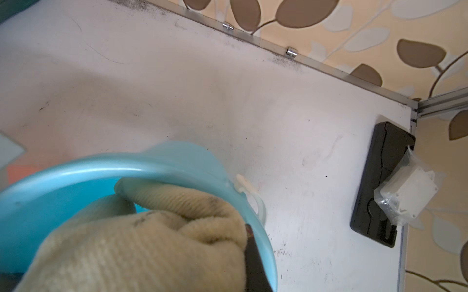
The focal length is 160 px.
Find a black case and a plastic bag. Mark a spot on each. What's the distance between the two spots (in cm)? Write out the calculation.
Black case: at (372, 204), depth: about 35.2 cm
Plastic bag: at (410, 195), depth: about 32.4 cm
Offset across the image: about 5.8 cm
Depth offset = 35.2 - 32.4 = 2.8 cm
Distance = sqrt(offset across the image^2 + depth offset^2) = sqrt(5.8^2 + 2.8^2) = 6.4 cm
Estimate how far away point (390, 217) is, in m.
0.337
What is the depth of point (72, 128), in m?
0.306
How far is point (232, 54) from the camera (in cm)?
38.4
